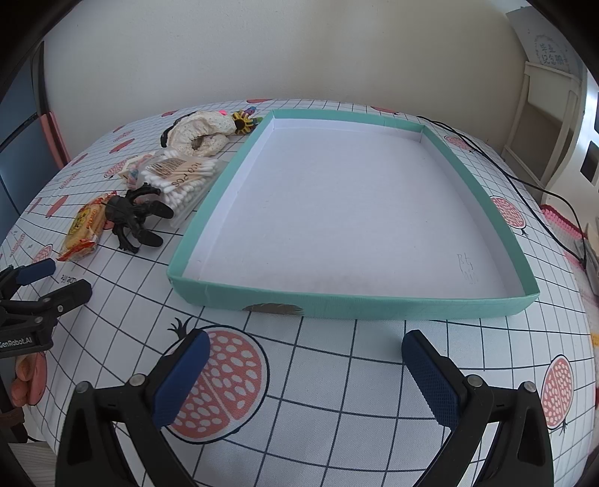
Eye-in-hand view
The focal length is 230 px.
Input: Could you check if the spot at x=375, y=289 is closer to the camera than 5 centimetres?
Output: no
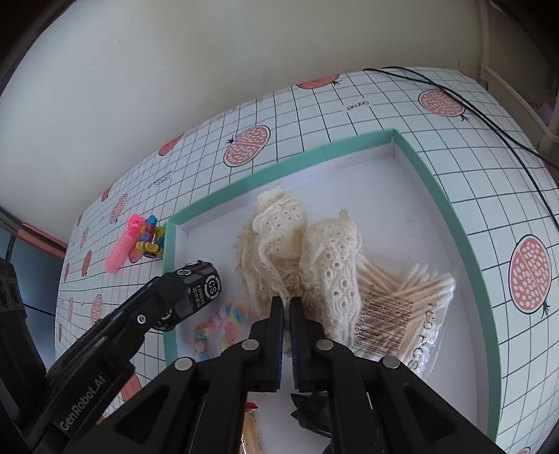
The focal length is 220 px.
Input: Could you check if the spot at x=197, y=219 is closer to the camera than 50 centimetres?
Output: yes
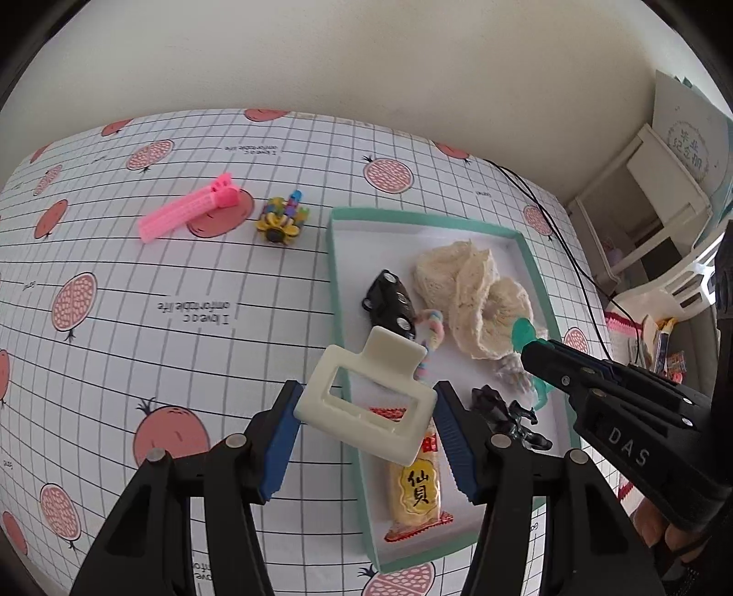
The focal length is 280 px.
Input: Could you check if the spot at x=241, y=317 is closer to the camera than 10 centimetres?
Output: no
